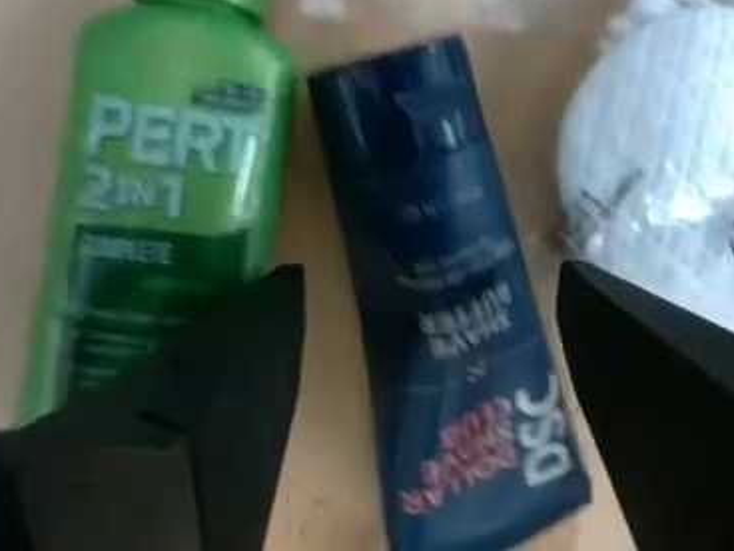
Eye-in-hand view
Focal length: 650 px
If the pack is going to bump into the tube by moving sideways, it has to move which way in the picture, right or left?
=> left
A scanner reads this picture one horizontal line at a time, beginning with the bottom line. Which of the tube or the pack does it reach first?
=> the tube
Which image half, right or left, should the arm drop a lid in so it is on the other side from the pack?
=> left
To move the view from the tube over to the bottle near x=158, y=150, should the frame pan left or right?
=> left
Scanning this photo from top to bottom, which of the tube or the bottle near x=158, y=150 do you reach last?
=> the tube
